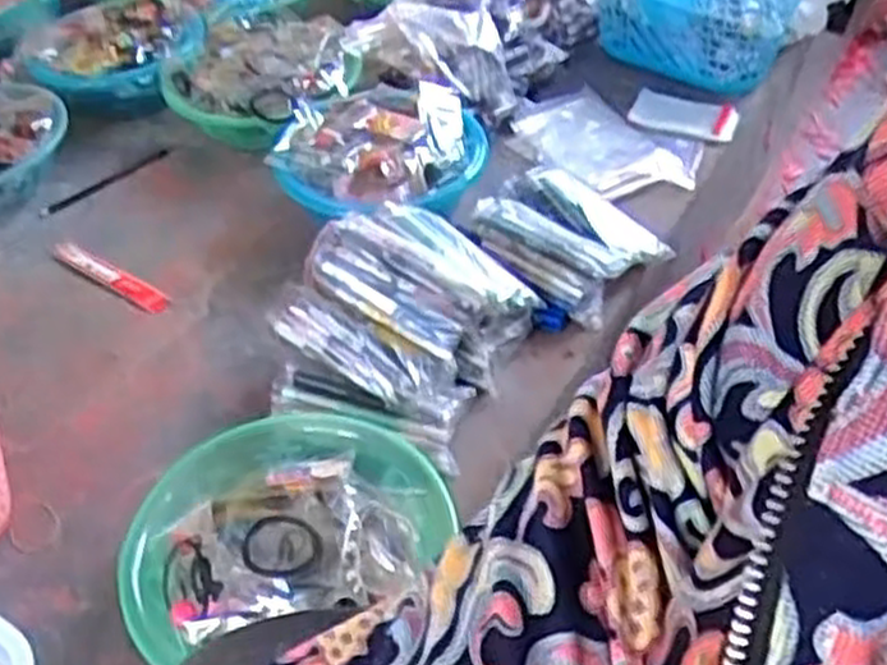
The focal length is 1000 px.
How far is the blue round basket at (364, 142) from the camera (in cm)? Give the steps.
Opposite edges: (267, 158), (488, 150)
Physical size ≈ 23.8 cm
Size in the image = √((488 - 267)² + (158 - 150)²) = 221 px
Depth = focal length · physical size / size in the image = 1000 · 23.8 / 221 = 107.7 cm
